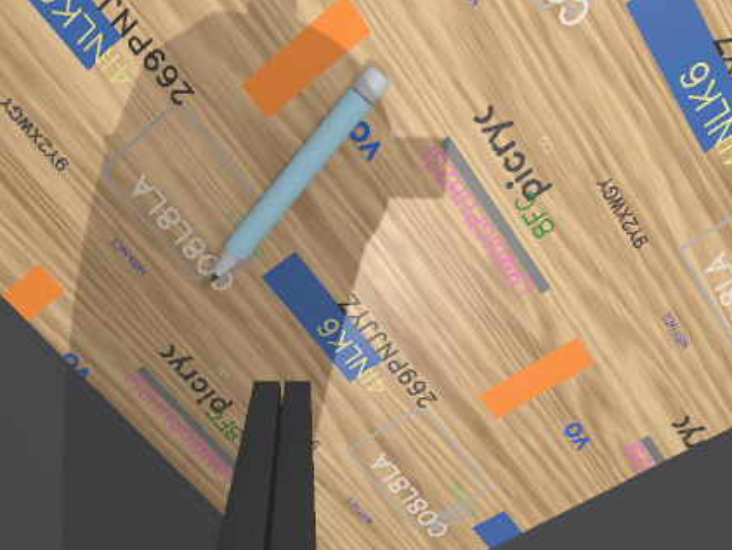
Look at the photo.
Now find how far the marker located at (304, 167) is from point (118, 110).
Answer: 0.083m.
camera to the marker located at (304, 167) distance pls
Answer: 0.207m.
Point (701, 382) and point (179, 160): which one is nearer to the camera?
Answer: Point (179, 160).
